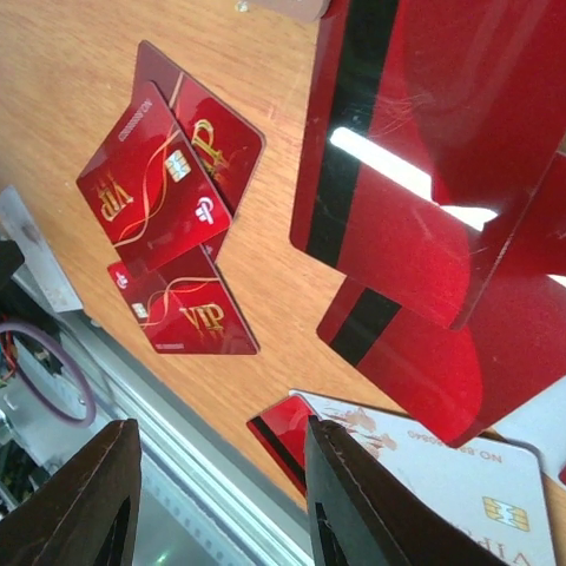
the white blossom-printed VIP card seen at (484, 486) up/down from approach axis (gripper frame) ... down by 4 cm
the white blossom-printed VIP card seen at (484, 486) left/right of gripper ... right
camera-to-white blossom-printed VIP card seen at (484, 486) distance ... 14 cm
